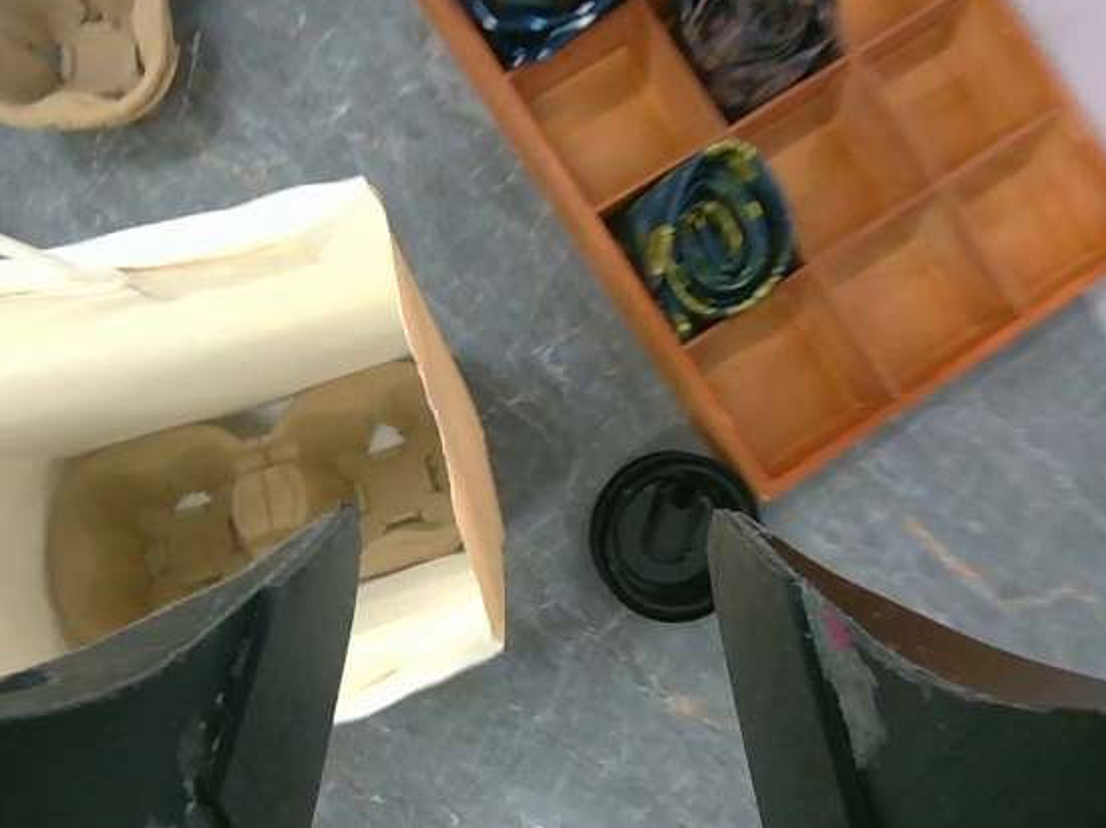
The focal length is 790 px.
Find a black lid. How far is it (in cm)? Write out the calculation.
Location: (656, 505)
Endpoints: (630, 607), (700, 457)
Apparent size = sqrt((700 - 630)^2 + (607 - 457)^2) = 166 px
Actual size ≈ 8.6 cm
Depth = focal length * actual size / apparent size = 790 * 8.6 / 166 = 40.9 cm
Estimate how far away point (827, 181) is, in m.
0.457
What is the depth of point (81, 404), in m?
0.302
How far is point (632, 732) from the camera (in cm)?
44.1
